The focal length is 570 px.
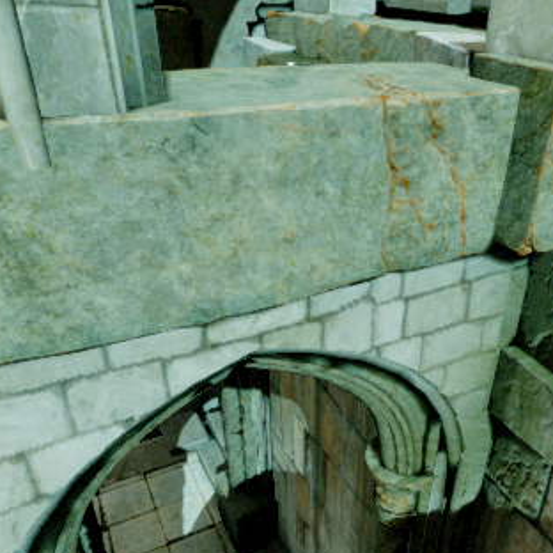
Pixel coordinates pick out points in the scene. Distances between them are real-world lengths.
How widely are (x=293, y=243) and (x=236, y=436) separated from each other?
6.76 meters

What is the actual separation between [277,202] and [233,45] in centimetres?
423

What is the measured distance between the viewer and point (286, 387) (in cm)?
721

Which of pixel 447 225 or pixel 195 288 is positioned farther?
pixel 447 225

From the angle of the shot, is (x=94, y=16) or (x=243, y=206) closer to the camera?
(x=94, y=16)

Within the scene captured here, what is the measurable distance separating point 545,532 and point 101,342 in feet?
9.39

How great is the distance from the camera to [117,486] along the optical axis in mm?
10510

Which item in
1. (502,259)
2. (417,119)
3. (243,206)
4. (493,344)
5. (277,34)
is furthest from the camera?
(277,34)

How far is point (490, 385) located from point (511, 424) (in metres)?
0.26

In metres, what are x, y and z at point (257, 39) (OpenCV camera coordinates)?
(-0.13, -2.24, 5.74)

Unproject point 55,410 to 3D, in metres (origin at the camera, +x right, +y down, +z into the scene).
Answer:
(-0.78, 0.50, 2.15)

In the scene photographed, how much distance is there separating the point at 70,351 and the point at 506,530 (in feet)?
10.1

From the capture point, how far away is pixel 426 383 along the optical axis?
10.0 feet

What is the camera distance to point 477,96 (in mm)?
2271

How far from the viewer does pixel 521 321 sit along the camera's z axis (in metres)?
3.09

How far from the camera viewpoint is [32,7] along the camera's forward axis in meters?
1.65

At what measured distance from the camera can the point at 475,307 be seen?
113 inches

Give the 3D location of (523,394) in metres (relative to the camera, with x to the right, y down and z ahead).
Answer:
(1.41, 0.68, 3.03)

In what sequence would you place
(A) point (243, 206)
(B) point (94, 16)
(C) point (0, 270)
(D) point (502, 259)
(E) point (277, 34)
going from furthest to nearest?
(E) point (277, 34) → (D) point (502, 259) → (A) point (243, 206) → (C) point (0, 270) → (B) point (94, 16)

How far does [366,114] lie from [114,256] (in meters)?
1.01

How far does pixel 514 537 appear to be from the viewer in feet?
11.4

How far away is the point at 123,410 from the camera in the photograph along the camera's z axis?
2271 millimetres

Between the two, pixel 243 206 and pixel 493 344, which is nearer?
pixel 243 206
